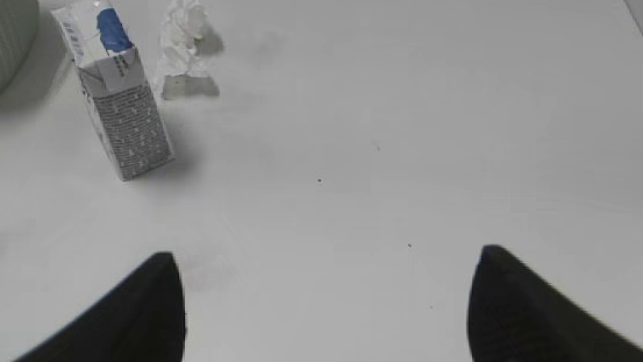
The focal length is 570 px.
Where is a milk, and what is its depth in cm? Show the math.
Pixel: (116, 91)
Opposite edges: (83, 0), (146, 172)
Apparent size = √((146 - 83)² + (172 - 0)²) = 183 px
True size ≈ 11.8 cm
Depth = focal length · true size / apparent size = 570 · 11.8 / 183 = 36.8 cm
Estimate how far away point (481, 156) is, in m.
0.423
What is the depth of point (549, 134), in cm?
43.9
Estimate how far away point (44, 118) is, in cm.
43.7
